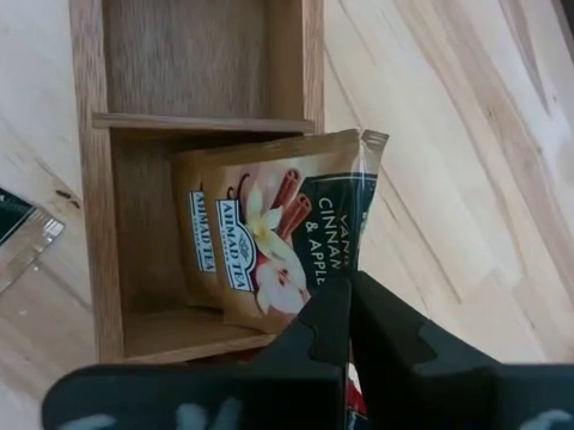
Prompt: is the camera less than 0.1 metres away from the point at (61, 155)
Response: No

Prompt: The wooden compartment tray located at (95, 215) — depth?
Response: 0.119 metres

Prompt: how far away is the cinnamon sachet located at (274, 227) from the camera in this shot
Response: 0.124 metres

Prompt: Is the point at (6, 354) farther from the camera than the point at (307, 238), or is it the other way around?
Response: The point at (6, 354)

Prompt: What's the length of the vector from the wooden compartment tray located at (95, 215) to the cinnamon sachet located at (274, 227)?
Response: 0.054 metres

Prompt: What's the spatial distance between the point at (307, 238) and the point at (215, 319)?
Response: 0.064 metres

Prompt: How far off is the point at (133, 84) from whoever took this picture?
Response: 0.157 metres

